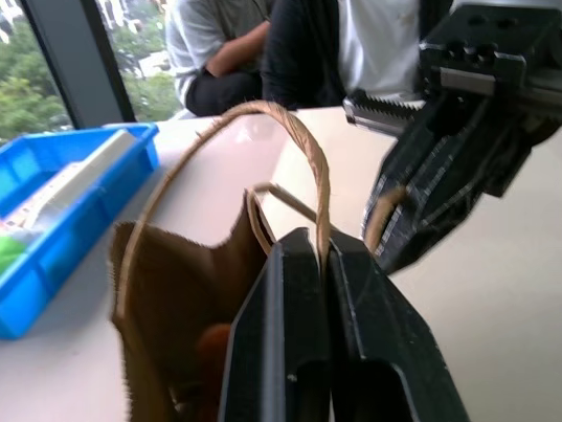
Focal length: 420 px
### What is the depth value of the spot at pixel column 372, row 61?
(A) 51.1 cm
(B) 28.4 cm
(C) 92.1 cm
C

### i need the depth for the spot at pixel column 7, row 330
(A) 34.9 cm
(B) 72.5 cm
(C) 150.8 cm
A

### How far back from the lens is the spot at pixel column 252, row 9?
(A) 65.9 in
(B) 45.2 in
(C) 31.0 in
B

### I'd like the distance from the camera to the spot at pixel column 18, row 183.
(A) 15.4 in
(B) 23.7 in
B

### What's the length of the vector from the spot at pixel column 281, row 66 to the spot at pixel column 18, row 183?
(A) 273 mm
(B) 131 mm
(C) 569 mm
C

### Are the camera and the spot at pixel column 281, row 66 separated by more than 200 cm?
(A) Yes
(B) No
B

